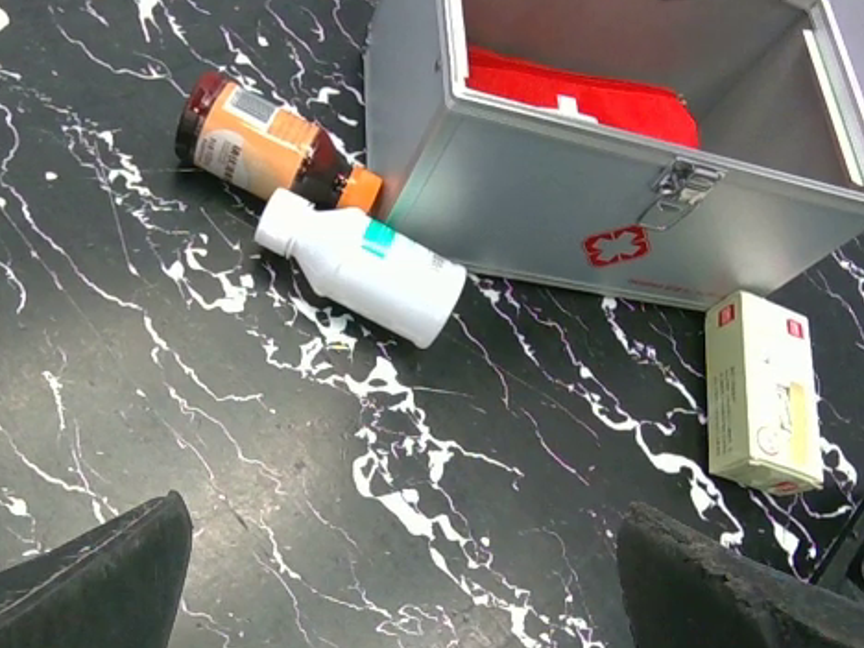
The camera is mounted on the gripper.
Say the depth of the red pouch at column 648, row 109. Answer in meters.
0.439 meters
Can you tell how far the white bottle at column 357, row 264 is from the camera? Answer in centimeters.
33.5 centimeters
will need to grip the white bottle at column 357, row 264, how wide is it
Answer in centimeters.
4.2 centimeters
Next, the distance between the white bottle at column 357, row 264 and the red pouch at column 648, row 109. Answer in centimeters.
23.3 centimeters
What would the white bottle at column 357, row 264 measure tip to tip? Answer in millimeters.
98 millimeters
